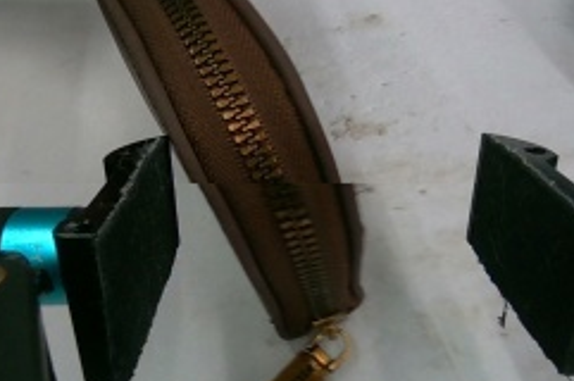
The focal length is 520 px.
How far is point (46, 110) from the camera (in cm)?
23.7
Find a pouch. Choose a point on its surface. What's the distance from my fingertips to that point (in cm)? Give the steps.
Where the fingertips would meet: at (324, 232), depth ~ 11.2 cm
Pouch: at (241, 141), depth ~ 12.3 cm
Ahead = object depth - fingertip depth = 12.3 - 11.2 = 1.1 cm
Right of the fingertips ~ -1.9 cm
Down from the fingertips ~ -2.1 cm
Total distance = sqrt(ahead**2 + right**2 + down**2) = sqrt(1.1**2 + (-1.9)**2 + (-2.1)**2) = 3.0 cm
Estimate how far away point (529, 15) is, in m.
0.234
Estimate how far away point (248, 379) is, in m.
0.144
